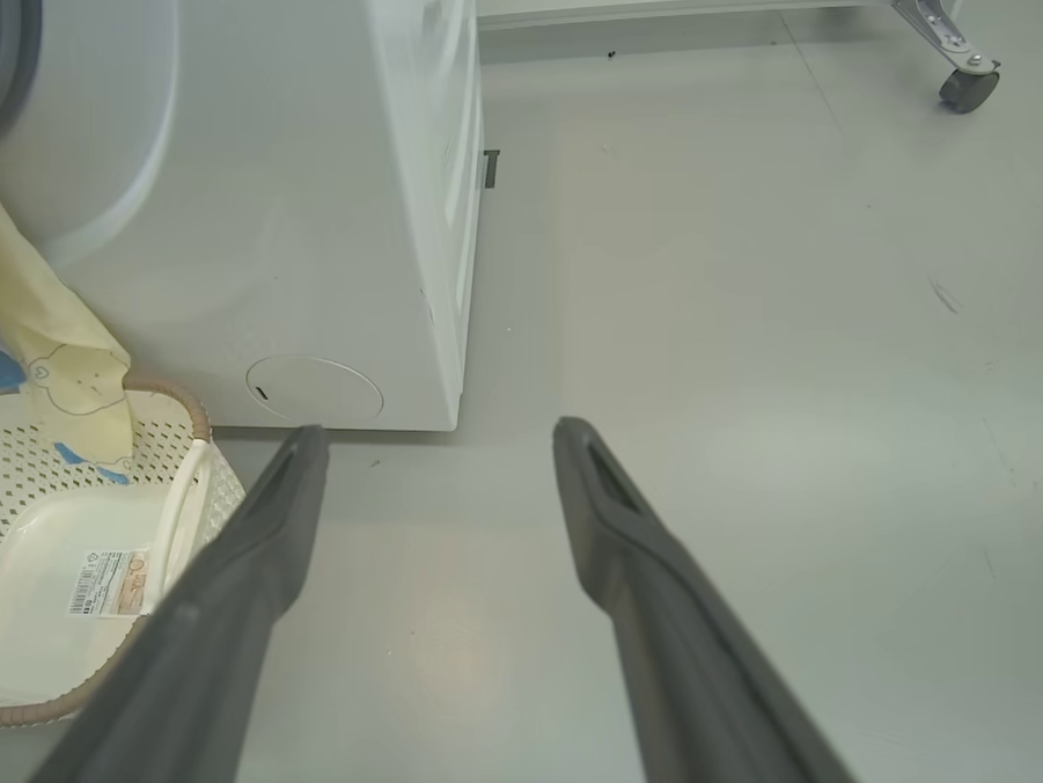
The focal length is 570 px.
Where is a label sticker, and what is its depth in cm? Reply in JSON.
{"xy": [111, 576], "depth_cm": 47.6}
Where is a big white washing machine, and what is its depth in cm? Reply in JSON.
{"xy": [229, 89], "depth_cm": 24.8}
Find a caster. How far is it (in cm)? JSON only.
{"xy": [966, 92], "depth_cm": 68.6}
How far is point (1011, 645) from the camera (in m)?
0.366
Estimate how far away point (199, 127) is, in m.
0.266
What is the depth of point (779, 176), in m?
0.670
